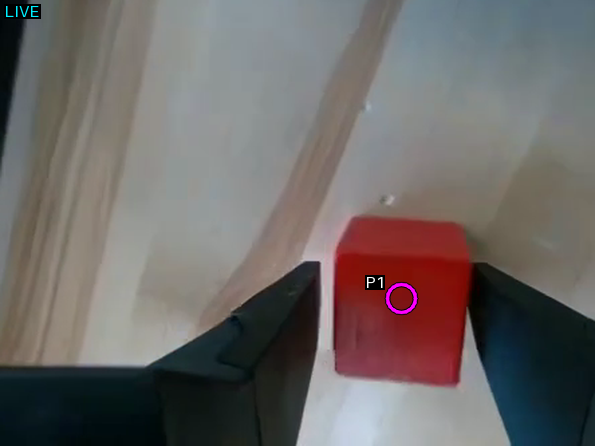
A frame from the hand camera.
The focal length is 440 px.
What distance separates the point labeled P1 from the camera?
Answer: I'd estimate 9.2 cm.
